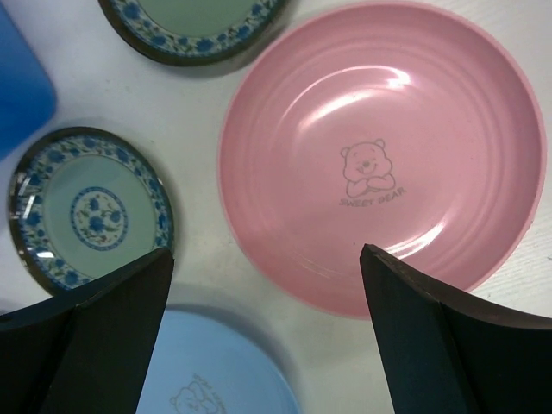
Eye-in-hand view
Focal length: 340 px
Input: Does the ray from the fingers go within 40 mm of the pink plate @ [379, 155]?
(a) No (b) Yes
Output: (a)
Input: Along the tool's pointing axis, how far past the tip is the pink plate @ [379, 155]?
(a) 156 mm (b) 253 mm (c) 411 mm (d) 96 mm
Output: (d)
